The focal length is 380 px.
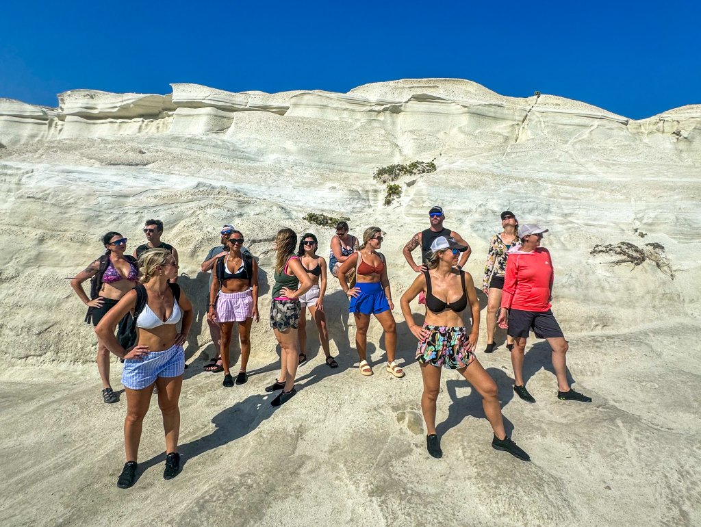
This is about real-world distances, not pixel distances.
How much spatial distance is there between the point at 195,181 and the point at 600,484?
1030 centimetres

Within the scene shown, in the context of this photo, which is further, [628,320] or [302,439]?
[628,320]

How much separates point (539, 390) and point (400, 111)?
45.6ft

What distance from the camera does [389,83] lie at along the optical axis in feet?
63.6

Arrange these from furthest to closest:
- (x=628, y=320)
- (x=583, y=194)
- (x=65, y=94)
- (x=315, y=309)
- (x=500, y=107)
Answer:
(x=65, y=94) → (x=500, y=107) → (x=583, y=194) → (x=628, y=320) → (x=315, y=309)

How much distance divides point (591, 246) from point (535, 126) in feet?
27.5

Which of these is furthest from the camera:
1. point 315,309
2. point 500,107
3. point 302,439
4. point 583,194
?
point 500,107

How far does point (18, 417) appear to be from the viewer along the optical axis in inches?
206

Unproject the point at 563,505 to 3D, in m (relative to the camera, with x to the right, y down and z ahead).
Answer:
(1.74, 1.99, 3.15)

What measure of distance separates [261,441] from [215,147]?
1112 cm

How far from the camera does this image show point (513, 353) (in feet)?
16.2

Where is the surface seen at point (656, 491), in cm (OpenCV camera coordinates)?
(265, 198, 333)

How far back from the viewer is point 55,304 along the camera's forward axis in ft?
23.6

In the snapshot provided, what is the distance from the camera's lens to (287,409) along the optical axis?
15.4ft

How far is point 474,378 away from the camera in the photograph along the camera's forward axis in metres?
3.72

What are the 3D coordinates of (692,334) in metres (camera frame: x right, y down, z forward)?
(5.86, 1.21, 6.59)

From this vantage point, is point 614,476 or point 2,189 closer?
point 614,476

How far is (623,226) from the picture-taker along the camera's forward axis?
30.9ft

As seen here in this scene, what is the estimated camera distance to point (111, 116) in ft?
70.7

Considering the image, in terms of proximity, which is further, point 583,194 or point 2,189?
point 583,194

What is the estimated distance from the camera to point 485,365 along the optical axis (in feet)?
18.5

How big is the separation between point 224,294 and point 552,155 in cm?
1174

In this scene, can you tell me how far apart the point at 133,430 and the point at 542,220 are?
934 cm
